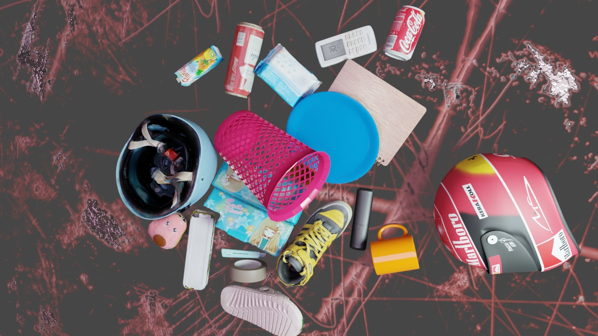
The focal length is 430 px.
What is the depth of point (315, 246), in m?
0.96
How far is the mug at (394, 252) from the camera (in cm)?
99.3
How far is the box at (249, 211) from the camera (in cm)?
103.6
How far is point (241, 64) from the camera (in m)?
0.99
